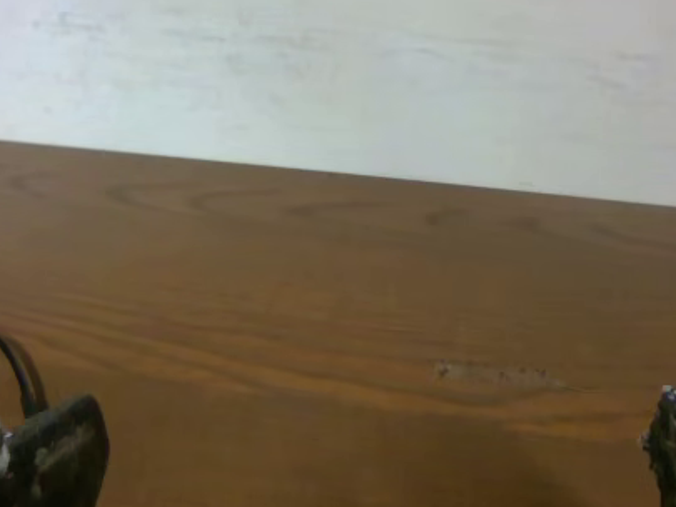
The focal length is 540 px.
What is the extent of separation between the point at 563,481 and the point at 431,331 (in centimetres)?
13.6

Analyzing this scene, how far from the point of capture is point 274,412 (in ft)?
1.058

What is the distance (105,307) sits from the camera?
40.9cm

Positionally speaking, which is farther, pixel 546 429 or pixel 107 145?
pixel 107 145

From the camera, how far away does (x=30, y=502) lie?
0.080 meters

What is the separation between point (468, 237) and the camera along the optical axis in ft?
1.652

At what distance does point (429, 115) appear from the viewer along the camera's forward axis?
1.850 ft

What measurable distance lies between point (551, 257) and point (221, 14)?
0.403 m

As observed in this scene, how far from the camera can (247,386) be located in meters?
0.341

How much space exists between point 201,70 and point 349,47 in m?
0.165

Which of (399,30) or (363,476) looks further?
(399,30)

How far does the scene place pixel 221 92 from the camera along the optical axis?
59.7 cm

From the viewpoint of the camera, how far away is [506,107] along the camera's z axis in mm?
546

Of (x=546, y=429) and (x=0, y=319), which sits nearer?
(x=546, y=429)

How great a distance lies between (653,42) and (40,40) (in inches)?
24.95

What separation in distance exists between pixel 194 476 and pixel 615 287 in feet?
1.150

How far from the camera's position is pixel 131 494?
277mm

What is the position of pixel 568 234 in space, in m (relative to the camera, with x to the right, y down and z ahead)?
(0.224, -0.019, 0.512)

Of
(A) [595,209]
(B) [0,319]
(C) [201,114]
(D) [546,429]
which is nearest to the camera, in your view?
(D) [546,429]

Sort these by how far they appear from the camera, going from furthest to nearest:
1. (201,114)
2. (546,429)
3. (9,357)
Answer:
(201,114) → (9,357) → (546,429)

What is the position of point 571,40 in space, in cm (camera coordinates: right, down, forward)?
(22.4, -20.3, 50.4)

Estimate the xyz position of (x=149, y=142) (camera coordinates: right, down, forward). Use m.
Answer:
(-0.220, -0.130, 0.647)

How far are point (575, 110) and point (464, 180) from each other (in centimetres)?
13.2
